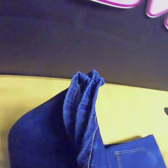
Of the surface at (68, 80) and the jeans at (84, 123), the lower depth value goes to the jeans at (84, 123).
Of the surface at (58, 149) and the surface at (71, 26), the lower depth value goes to the surface at (58, 149).
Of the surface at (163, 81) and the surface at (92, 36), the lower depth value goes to the surface at (92, 36).
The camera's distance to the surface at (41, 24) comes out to 0.264 meters.
